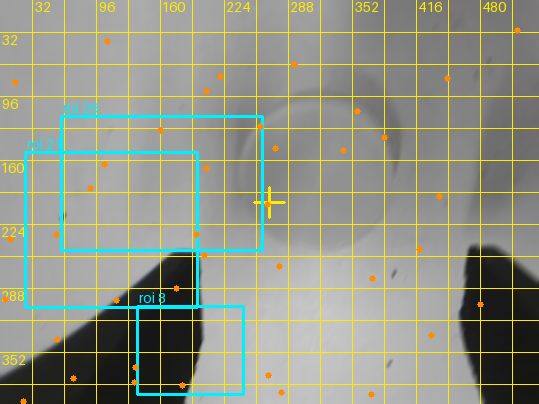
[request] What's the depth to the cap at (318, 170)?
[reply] 14 centimetres
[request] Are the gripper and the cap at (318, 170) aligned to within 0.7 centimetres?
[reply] No
